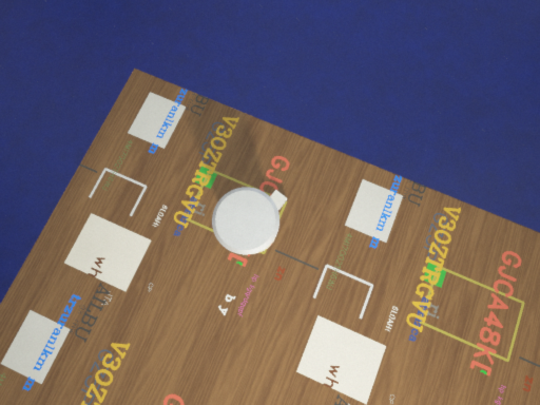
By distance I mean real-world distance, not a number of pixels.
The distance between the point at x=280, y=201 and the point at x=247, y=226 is 11.6 cm.
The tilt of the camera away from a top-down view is 10 deg.
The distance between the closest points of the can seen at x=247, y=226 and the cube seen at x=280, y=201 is 0.8 cm.
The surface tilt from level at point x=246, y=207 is 0 deg.
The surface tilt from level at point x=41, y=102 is 0 deg.
